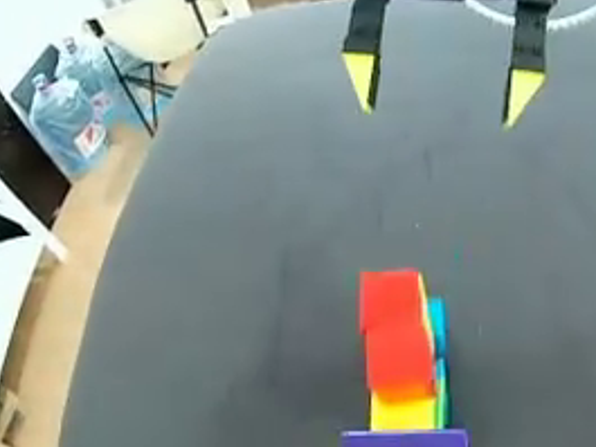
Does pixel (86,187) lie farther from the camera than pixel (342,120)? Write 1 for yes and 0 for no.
1

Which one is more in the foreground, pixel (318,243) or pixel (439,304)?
Pixel (439,304) is closer to the camera.

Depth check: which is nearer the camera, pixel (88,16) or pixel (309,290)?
Pixel (309,290), by the look of it.

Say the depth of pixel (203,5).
Maybe 1518 millimetres.

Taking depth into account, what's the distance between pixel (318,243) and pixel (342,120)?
Best guess: 164 millimetres.

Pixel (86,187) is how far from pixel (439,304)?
roughly 1998 millimetres

